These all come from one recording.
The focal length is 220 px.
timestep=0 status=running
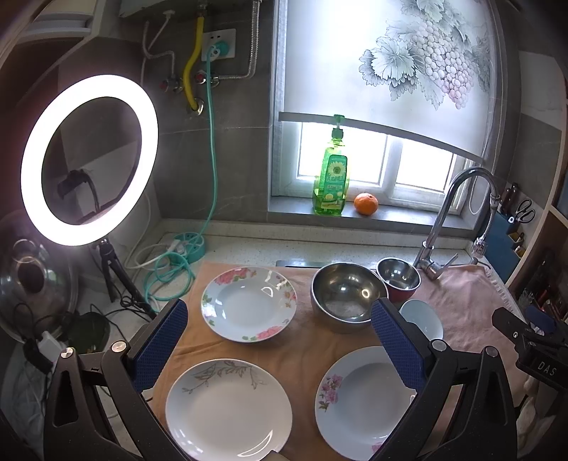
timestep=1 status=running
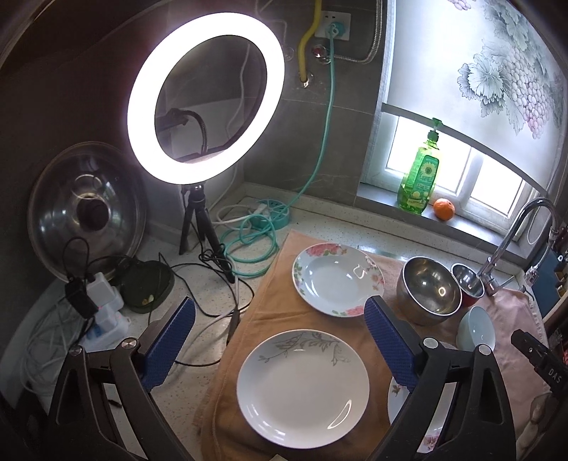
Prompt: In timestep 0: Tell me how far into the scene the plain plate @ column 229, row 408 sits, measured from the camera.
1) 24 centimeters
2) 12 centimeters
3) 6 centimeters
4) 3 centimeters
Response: 1)

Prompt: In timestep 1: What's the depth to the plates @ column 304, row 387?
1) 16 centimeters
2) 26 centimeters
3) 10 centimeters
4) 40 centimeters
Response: 2)

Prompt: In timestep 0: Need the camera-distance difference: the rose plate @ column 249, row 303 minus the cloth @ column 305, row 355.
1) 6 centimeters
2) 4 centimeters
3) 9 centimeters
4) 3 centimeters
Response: 3)

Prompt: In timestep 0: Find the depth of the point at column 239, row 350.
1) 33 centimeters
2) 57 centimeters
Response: 1)

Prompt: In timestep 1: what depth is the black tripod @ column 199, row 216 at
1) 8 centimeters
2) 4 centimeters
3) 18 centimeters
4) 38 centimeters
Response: 4)

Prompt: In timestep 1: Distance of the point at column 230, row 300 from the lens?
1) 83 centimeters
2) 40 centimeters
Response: 2)

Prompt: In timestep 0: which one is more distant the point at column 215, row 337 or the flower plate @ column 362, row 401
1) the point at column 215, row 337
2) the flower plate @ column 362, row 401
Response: 1)

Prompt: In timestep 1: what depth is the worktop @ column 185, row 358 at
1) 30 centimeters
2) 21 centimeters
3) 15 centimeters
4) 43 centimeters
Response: 1)

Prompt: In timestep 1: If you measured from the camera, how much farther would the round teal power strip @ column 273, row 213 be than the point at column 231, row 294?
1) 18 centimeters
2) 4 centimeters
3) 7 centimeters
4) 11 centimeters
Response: 1)

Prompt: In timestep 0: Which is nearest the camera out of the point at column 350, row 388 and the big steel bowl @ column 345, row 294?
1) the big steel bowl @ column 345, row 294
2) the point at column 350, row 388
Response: 2)

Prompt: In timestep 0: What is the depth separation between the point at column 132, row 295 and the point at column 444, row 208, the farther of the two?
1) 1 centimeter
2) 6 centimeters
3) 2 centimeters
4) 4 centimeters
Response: 2)

